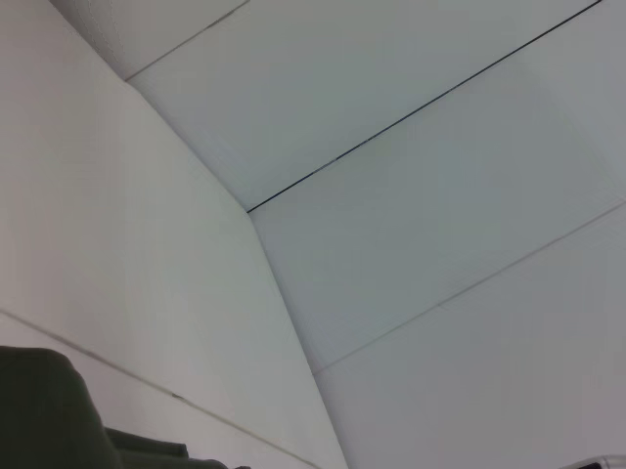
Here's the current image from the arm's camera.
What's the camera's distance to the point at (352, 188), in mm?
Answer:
1135
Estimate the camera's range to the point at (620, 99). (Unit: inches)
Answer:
38.8
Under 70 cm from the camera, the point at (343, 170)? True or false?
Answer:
False.
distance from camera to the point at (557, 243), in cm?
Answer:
93.4
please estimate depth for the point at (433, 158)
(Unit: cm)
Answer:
108.7
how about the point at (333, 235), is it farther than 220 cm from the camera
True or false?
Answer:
False.
